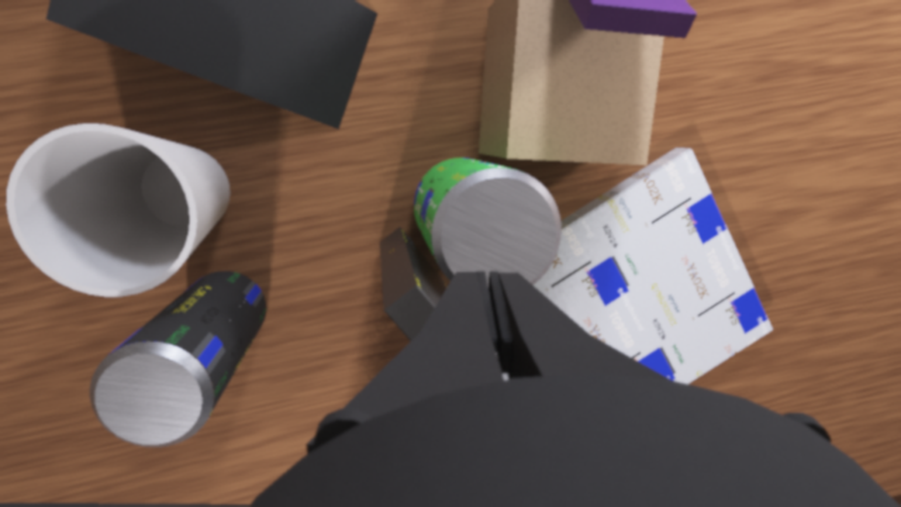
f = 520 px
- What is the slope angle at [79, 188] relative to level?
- 83°
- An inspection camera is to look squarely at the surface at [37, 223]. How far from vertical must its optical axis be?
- 83°
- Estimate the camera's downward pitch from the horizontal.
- 75°
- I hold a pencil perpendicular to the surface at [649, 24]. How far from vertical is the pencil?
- 35°
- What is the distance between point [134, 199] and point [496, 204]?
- 0.234 m
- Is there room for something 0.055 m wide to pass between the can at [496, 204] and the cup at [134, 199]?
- yes
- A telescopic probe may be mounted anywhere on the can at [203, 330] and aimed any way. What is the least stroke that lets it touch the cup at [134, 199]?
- 0.017 m
